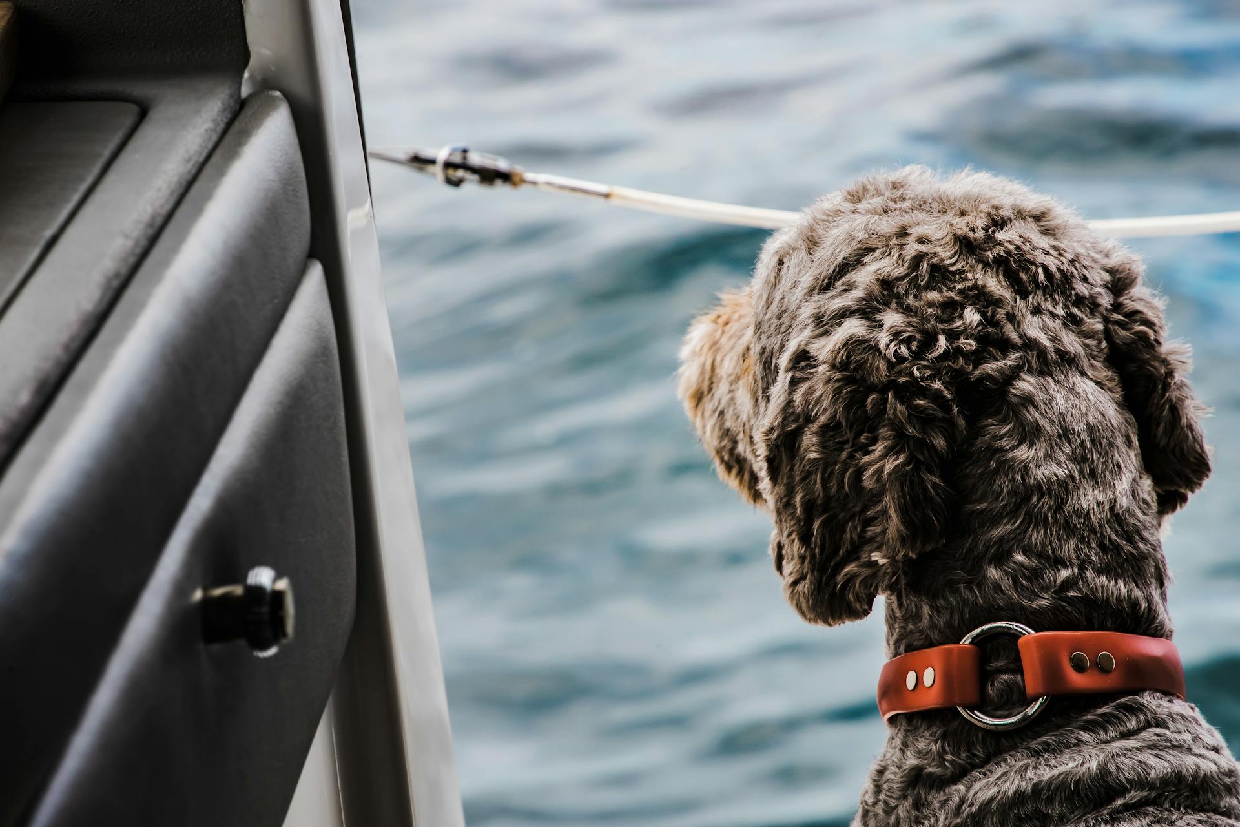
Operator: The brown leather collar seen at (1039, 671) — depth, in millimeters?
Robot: It's about 723 millimeters away.
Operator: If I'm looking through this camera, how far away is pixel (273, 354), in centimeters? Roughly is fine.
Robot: Roughly 64 centimeters from the viewpoint.
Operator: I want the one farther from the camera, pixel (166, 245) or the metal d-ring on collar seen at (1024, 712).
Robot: Probably the metal d-ring on collar seen at (1024, 712).
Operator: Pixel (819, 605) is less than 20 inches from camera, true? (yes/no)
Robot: no
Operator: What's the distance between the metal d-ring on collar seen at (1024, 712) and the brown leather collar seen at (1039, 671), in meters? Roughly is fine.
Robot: It comes to 0.02 meters.
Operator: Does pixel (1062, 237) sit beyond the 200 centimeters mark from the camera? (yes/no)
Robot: no
